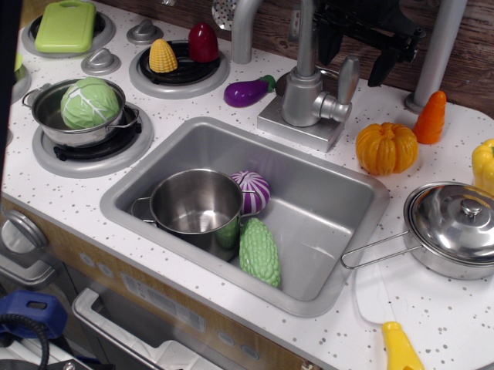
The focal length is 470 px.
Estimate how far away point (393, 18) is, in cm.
42.1
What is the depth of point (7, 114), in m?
0.169
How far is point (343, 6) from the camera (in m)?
0.429
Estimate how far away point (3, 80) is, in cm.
16.1
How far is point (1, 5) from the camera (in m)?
0.148
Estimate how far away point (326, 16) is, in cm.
44.3
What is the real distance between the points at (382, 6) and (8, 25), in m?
0.329
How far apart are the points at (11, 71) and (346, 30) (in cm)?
35.1
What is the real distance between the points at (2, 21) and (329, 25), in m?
0.343
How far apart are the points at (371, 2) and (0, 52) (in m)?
0.330
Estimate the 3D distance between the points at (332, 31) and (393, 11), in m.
0.056
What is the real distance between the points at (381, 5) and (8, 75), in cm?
32.9
